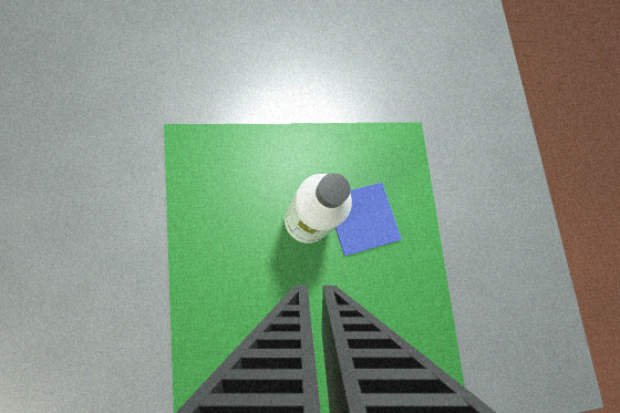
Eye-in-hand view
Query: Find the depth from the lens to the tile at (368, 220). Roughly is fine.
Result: Looks like 47 cm.
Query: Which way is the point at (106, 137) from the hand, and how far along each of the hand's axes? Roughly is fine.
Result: I'd say 23 cm to the left, 0 cm up and 37 cm forward.
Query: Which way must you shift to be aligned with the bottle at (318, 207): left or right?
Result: Easy: right.
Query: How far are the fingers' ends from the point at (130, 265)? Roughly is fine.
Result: The point at (130, 265) is 37 cm away.
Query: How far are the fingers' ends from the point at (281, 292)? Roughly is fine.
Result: Roughly 34 cm.
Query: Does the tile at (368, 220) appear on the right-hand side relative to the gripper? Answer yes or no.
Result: yes
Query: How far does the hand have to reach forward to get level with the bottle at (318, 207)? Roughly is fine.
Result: 25 cm from the fingertips.
